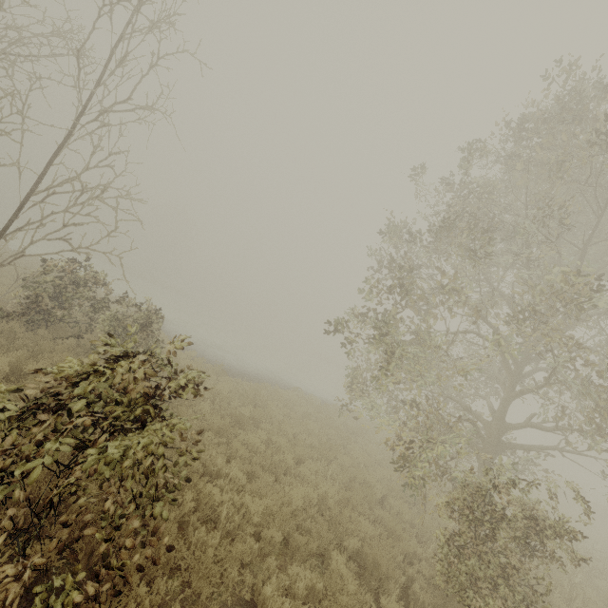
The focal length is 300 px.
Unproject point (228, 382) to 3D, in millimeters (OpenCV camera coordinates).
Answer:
(-2981, 3094, 12000)

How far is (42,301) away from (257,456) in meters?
7.69

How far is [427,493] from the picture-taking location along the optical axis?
414 inches

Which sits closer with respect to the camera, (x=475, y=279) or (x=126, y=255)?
(x=475, y=279)

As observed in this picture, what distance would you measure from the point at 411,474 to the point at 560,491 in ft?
87.8

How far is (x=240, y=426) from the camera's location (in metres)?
9.63

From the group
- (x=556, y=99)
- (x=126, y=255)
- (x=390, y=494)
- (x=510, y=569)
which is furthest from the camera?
(x=126, y=255)

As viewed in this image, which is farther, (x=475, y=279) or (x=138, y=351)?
(x=475, y=279)

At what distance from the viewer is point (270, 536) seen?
17.5 ft

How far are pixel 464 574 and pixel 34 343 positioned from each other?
10.9 meters

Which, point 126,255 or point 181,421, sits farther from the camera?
point 126,255

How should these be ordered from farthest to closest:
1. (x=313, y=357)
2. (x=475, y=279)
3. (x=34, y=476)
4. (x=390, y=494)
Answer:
(x=313, y=357) > (x=475, y=279) > (x=390, y=494) > (x=34, y=476)

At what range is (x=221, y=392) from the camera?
36.8 ft

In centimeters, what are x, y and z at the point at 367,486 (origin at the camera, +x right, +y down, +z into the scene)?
(194, 561, 933)

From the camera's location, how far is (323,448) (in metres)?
10.1

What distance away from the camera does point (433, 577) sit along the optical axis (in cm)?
629

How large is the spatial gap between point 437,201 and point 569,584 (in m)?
12.3

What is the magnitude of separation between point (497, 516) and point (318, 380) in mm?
27637

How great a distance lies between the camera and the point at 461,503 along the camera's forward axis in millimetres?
5352

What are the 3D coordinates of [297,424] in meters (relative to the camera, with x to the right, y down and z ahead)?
(-0.25, 4.82, 12.20)

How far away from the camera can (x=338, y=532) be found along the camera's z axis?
644 cm
